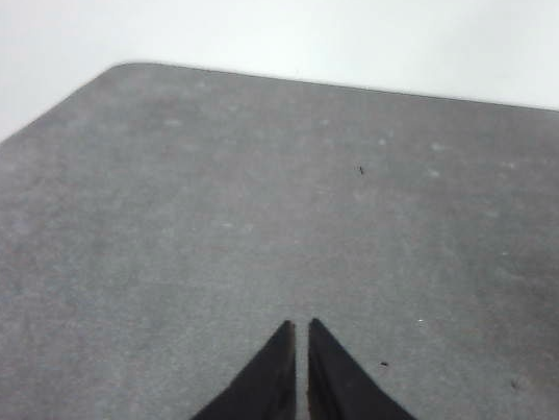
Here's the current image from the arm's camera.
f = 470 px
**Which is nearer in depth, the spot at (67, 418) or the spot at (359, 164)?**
The spot at (67, 418).

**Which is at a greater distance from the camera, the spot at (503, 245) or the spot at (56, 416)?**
The spot at (503, 245).

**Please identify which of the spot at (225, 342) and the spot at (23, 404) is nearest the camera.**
The spot at (23, 404).

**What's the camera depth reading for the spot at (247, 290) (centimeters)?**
Approximately 31.1 cm.

